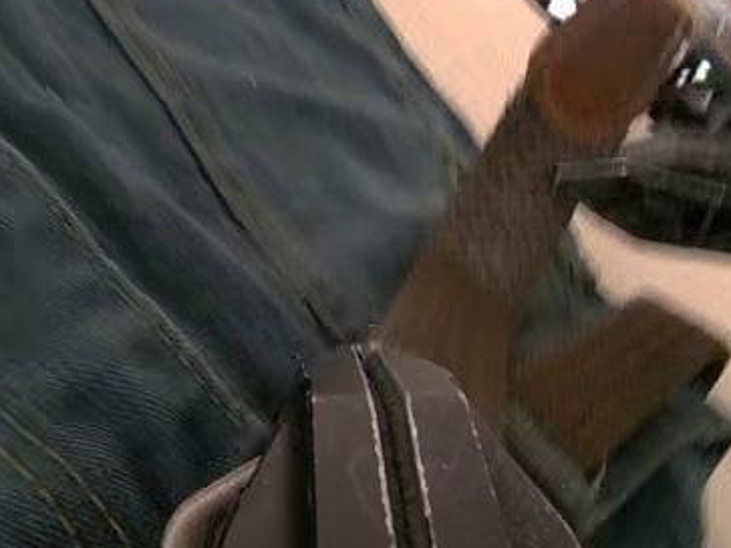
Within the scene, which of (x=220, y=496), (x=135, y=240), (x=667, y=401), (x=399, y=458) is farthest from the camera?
(x=667, y=401)

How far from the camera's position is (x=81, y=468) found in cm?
10.5

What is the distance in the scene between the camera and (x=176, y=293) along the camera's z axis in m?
0.144

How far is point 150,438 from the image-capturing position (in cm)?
11.8

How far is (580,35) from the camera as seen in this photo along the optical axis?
215 millimetres

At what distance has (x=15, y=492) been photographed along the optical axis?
0.316 feet

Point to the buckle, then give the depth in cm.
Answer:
(198, 536), 10.0 cm

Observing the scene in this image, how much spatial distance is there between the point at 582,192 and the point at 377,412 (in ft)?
0.552

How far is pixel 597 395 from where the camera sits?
19.7 cm

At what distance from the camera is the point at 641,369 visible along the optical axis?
0.679 feet

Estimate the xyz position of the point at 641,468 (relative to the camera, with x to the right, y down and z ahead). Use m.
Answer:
(0.066, 0.046, 0.192)

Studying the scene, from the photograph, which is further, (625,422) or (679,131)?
(679,131)

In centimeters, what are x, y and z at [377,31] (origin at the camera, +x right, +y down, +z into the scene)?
(0.4, -9.7, 32.6)

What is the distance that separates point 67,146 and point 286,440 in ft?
0.325

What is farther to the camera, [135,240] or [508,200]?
[508,200]

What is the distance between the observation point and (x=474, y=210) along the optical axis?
0.214 metres

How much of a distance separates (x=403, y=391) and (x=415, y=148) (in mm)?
207

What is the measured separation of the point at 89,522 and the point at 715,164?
189 mm
